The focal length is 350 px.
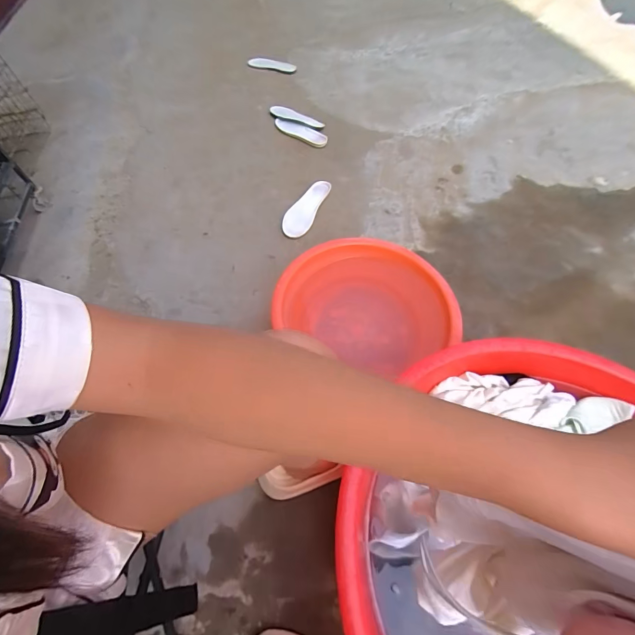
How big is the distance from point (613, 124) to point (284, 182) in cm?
115.1

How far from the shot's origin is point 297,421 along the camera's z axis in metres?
0.177

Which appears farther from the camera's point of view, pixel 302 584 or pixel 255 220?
pixel 255 220

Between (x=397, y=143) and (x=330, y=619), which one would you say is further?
(x=397, y=143)

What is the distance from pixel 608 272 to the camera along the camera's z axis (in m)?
0.909

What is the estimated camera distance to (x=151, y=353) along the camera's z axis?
18.9 cm

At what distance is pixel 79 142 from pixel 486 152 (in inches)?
56.26

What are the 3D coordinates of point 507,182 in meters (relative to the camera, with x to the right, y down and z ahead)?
(0.559, -0.410, 1.048)

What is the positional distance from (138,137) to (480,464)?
159.3 centimetres

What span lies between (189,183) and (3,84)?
2.898ft

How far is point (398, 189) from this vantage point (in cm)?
102.0

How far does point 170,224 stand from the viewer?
969 millimetres

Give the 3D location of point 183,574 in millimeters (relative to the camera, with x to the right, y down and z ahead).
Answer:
(-217, 402, 582)

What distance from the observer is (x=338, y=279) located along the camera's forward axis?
0.817 m

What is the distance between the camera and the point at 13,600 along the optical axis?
23.2 cm

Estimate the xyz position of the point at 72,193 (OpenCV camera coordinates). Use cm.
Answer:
(-81.3, -41.3, 105.1)

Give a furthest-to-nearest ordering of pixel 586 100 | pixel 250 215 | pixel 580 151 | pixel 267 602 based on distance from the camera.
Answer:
pixel 586 100 → pixel 580 151 → pixel 250 215 → pixel 267 602

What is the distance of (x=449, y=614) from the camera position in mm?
324

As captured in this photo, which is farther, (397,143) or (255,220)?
(397,143)

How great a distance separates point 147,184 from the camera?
3.577 ft

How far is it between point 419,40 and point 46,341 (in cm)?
188.9

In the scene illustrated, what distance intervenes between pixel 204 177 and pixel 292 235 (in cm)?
37.9

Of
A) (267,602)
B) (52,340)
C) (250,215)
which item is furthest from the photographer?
(250,215)
